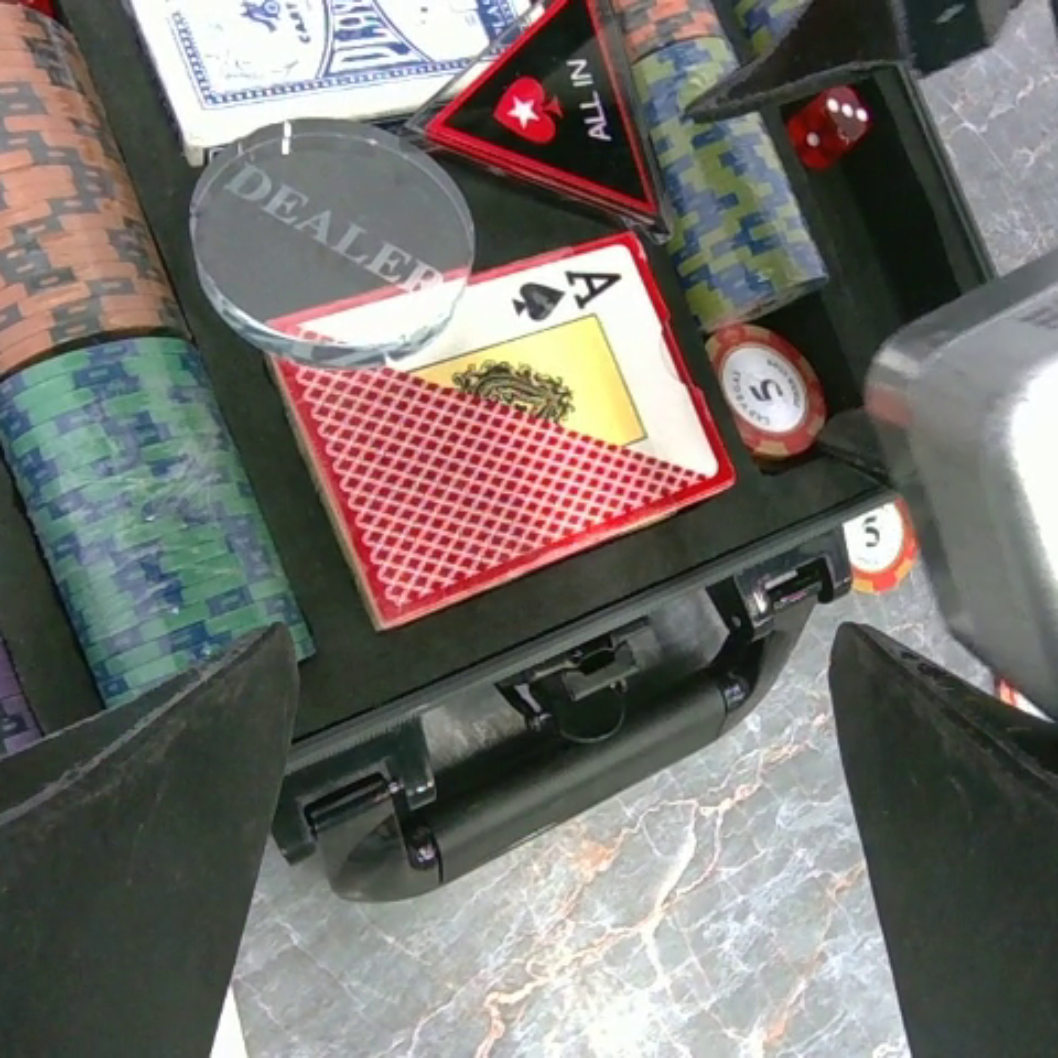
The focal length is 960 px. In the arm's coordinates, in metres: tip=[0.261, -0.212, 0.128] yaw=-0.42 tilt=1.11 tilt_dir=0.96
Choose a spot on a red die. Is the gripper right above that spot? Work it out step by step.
Red die: pixel (829, 126)
Where the gripper would land: (464, 670)
Gap right in the image: about 0.109 m
Gap up in the image: about 0.160 m
Image right, in the arm's axes = (cos(yaw), sin(yaw)) = (cos(-0.42), sin(-0.42)) = (0.913, -0.408)
Image up, in the arm's axes = (-sin(yaw), cos(yaw)) = (0.408, 0.913)
Move = gap right * image right + gap up * image up = 0.109 * (0.913, -0.408) + 0.160 * (0.408, 0.913) = (0.165, 0.102) m
New position = tip + move = (0.261, -0.212) + (0.165, 0.102) = (0.426, -0.110) m
Length of the move = sqrt(0.165^2 + 0.102^2) = 0.194 m
Lined up (within 0.02 m)? 0.194 >= 0.02, so no
